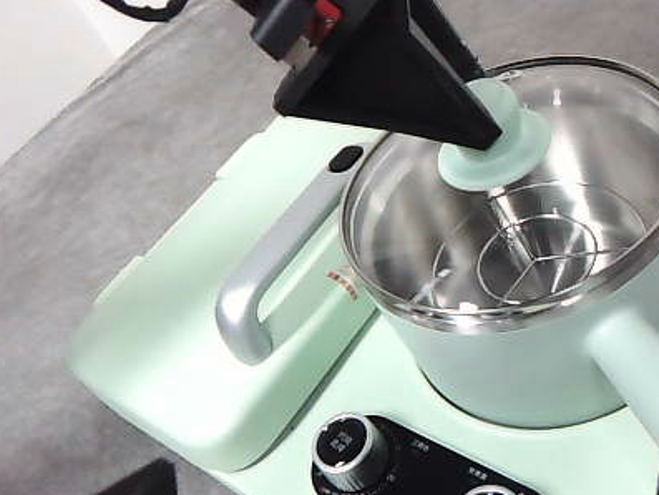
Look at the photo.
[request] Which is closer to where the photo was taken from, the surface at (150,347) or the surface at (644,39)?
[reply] the surface at (150,347)
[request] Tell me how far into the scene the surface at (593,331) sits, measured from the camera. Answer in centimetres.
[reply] approximately 27.9 cm
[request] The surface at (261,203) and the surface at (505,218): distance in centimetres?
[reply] approximately 19.3 cm
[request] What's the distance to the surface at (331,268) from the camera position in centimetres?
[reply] approximately 41.2 cm
